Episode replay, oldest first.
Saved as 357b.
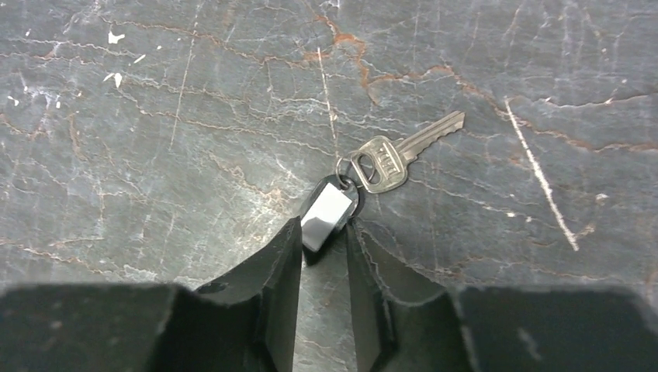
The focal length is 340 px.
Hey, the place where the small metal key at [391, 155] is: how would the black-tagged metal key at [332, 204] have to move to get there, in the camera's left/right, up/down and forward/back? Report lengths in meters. right 0.027, then up 0.022, then forward 0.002
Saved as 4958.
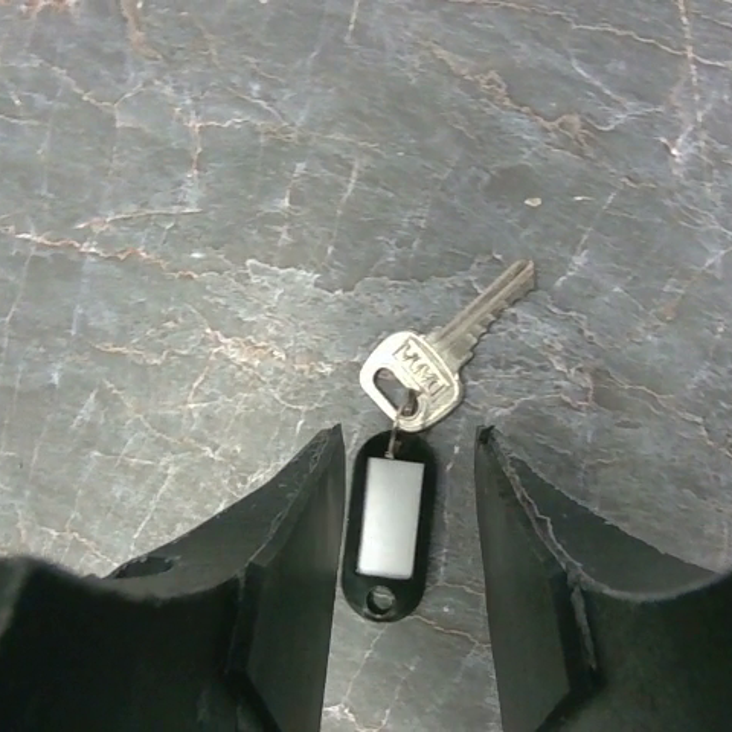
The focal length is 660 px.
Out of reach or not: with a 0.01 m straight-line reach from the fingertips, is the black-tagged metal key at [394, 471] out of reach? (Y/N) Y
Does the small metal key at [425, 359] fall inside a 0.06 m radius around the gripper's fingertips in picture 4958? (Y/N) Y
